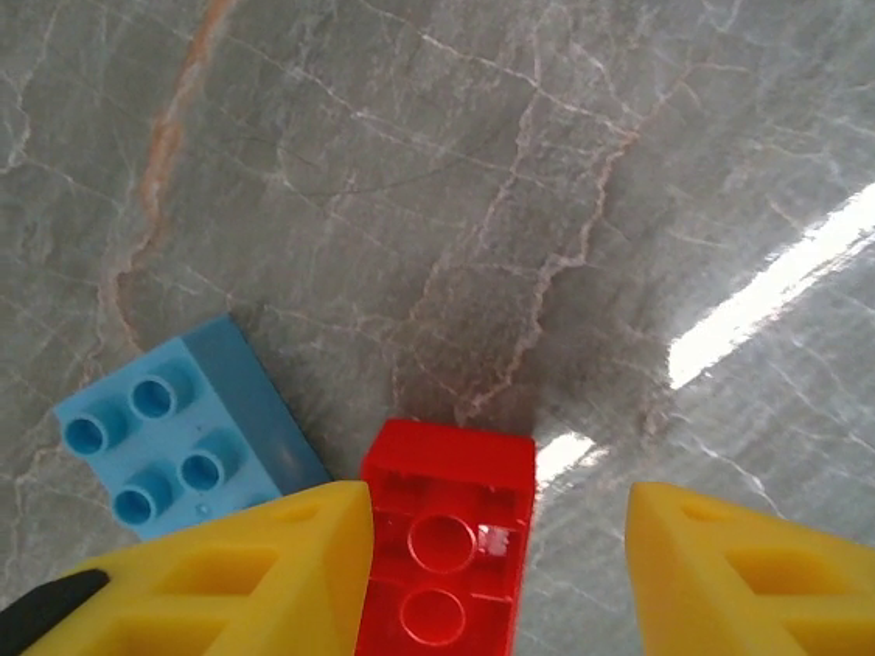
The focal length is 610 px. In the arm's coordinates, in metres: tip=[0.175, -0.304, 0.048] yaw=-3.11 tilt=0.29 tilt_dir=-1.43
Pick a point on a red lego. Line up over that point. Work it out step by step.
Red lego: at (448, 532)
Spot straight below the gripper: (501, 454)
Offset right in the picture ≈ -0.010 m
Offset up in the picture ≈ -0.015 m
Picture right, in the arm's axes = (cos(yaw), sin(yaw)) = (cos(-3.11), sin(-3.11)) = (-1.000, -0.032)
Picture up, in the arm's axes = (-sin(yaw), cos(yaw)) = (0.032, -1.000)
Move = offset right × picture right + offset up × picture up = -0.010 × (-1.000, -0.032) + (-0.015) × (0.032, -1.000) = (0.010, 0.015) m
Goal = tip + move = (0.175, -0.304) + (0.010, 0.015) = (0.185, -0.289) m
Distance to move = √(0.010² + 0.015²) = 0.018 m
Lined up before the move (within 0.02 m)? 0.018 < 0.02, so yes
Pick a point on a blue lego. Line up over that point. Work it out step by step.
Blue lego: at (171, 439)
Spot straight below the gripper: (501, 454)
Offset right in the picture ≈ -0.063 m
Offset up in the picture ≈ 0.003 m
Picture right, in the arm's axes = (cos(yaw), sin(yaw)) = (cos(-3.11), sin(-3.11)) = (-1.000, -0.032)
Picture up, in the arm's axes = (-sin(yaw), cos(yaw)) = (0.032, -1.000)
Move = offset right × picture right + offset up × picture up = -0.063 × (-1.000, -0.032) + 0.003 × (0.032, -1.000) = (0.063, -0.001) m
Goal = tip + move = (0.175, -0.304) + (0.063, -0.001) = (0.238, -0.305) m
Distance to move = √(0.063² + (-0.001)²) = 0.063 m
Lined up before the move (within 0.02 m)? 0.063 ≥ 0.02, so no
